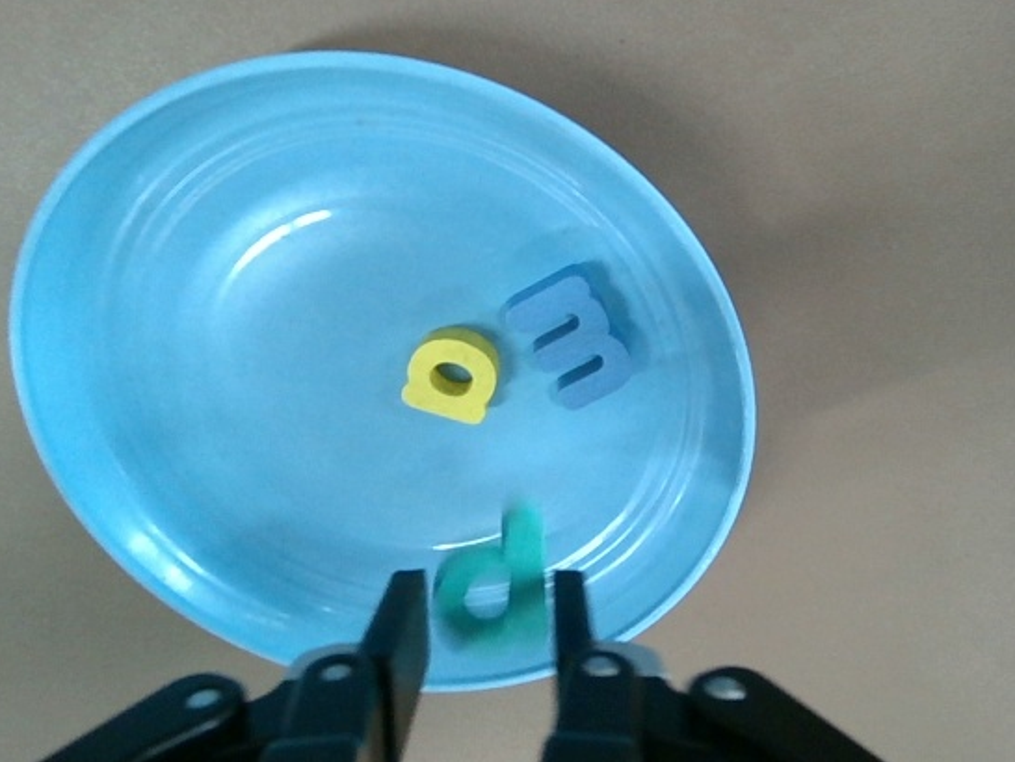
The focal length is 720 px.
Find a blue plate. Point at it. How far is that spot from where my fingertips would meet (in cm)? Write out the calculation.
Where the fingertips would meet: pixel (488, 611), depth ~ 16.4 cm
Blue plate: pixel (212, 350), depth ~ 20.6 cm
Ahead = object depth - fingertip depth = 20.6 - 16.4 = 4.2 cm
Right of the fingertips ~ -8.2 cm
Down from the fingertips ~ -5.9 cm
Straight-line distance = sqrt(ahead**2 + right**2 + down**2) = sqrt(4.2**2 + (-8.2)**2 + (-5.9)**2) = 10.9 cm
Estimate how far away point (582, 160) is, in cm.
16.1
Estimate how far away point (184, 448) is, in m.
0.219
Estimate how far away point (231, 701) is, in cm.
10.9
